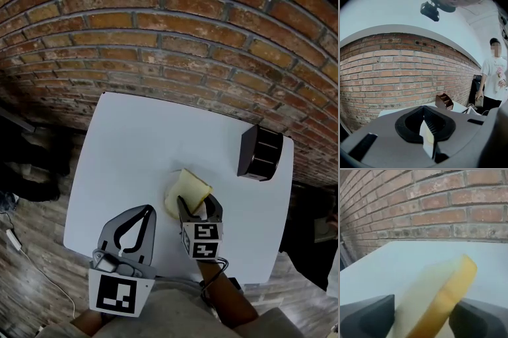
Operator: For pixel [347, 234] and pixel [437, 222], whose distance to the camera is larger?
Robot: Pixel [347, 234].
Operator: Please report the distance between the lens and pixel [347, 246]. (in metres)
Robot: Roughly 1.002 m.
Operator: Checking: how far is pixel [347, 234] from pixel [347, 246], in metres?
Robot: Roughly 0.216 m.
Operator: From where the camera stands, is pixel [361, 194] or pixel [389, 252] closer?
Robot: Pixel [389, 252].
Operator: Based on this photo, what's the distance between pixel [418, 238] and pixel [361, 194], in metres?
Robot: Roughly 0.463 m.
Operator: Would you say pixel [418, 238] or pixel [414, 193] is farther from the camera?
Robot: Pixel [418, 238].
